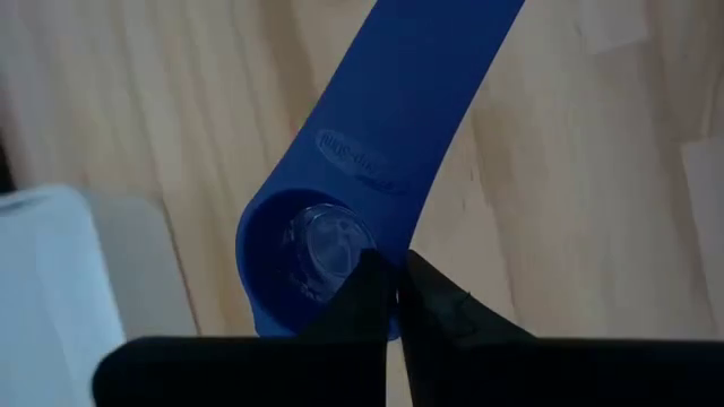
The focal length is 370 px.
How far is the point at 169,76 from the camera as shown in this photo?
0.295 metres

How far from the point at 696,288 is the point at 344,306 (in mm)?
322

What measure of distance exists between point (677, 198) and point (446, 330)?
29.7 centimetres

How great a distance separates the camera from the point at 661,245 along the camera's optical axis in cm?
26.8

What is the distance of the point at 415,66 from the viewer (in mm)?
92

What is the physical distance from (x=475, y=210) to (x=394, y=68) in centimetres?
20.5

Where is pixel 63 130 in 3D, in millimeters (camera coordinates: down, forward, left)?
(-65, 307, 255)

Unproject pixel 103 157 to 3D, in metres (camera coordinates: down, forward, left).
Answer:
(-0.041, 0.305, 0.219)

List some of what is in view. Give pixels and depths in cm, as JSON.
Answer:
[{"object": "dark blue measuring cup", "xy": [329, 226], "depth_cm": 12.0}]

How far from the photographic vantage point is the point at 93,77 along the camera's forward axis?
302mm

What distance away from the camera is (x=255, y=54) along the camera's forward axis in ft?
0.944

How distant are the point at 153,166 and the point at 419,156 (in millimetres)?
280

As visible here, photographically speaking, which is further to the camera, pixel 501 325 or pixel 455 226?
pixel 455 226

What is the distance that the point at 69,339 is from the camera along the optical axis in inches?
12.27

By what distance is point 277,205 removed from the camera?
0.111m

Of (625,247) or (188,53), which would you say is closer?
(625,247)

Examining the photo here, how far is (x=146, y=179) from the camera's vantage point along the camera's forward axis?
0.994 feet
